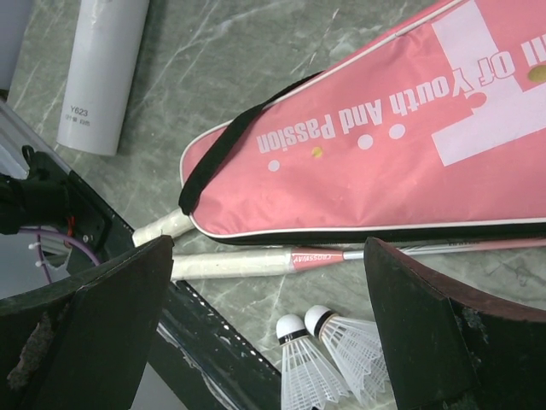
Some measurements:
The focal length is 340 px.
To place a cup beside the white tube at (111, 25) on the side away from the white shuttlecock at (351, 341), should it go left or right of the white tube in the image?
(A) left
(B) right
-> (A)
Fill the blank with left or right so the sentence is incorrect for the camera view: 'The gripper is not to the ___ of the white tube.'
(A) left
(B) right
-> (B)
Tearing strips off a print of this image starting at its top, which of the white tube or the white shuttlecock is torn away first?
(A) the white tube
(B) the white shuttlecock
-> (A)
Suppose a check flags an error unless the white shuttlecock sits right of the gripper from the camera's view. Would the check pass?
(A) yes
(B) no
-> (A)
